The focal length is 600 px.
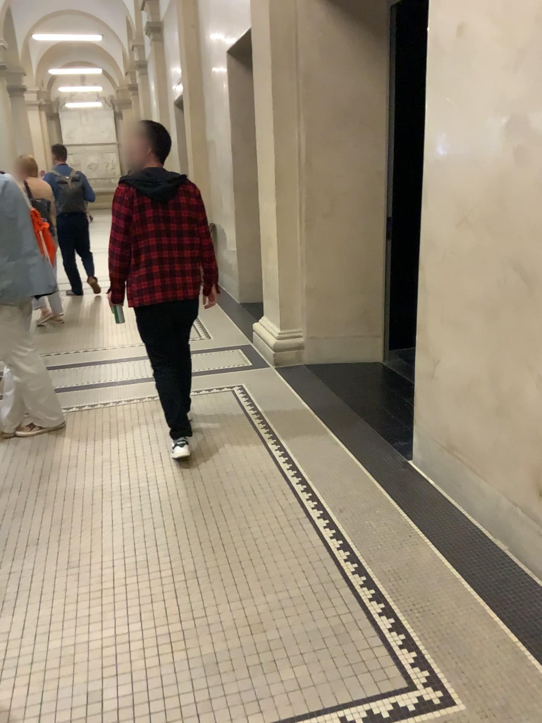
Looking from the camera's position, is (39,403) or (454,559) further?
(39,403)

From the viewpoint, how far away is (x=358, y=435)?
11.5ft

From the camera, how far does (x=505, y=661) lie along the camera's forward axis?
1.88 m

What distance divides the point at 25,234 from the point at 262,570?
7.62ft

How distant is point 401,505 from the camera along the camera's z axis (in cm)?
277

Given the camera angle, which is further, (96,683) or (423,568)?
(423,568)

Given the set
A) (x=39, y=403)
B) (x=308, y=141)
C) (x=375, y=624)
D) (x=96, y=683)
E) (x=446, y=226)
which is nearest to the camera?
(x=96, y=683)

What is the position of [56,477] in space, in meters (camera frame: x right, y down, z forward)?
(-1.13, 0.62, 3.15)

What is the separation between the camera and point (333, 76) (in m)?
4.19

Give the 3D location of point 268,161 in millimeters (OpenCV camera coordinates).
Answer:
(-29, -1474, 4477)

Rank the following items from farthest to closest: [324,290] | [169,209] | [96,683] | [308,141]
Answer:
[324,290] > [308,141] > [169,209] > [96,683]

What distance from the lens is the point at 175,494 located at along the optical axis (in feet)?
9.64

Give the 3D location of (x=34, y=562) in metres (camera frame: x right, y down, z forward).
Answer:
(-0.98, 0.83, 2.47)

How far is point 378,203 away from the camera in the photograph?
14.7 feet

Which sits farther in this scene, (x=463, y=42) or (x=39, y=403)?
(x=39, y=403)

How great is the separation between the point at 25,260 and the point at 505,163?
256 centimetres

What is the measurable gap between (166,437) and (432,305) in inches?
68.2

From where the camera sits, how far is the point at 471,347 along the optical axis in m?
2.49

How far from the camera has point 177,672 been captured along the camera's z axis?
1.89 metres

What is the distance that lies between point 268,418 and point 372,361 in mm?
1311

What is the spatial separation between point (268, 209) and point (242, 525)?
2703 mm

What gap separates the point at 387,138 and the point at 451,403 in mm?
2426

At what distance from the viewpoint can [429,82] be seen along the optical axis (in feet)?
8.28
